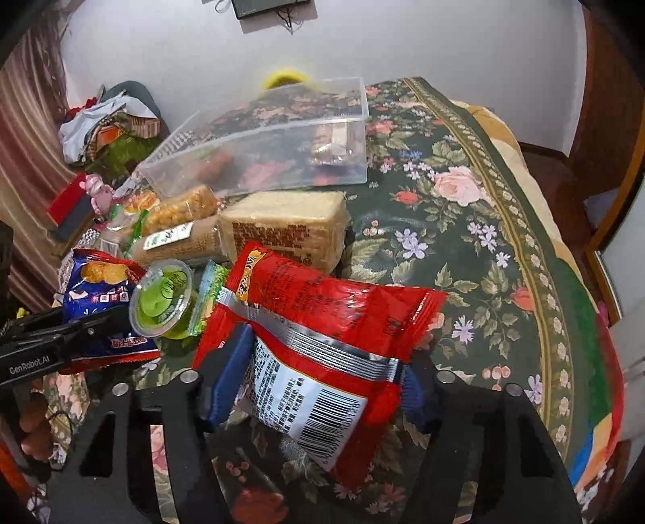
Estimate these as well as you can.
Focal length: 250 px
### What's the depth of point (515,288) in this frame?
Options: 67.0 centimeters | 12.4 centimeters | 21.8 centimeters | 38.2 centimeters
12.4 centimeters

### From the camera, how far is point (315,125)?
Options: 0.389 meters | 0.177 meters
0.177 meters

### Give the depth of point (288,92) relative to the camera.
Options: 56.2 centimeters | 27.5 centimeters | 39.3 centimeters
27.5 centimeters

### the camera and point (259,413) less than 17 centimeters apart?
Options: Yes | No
Yes

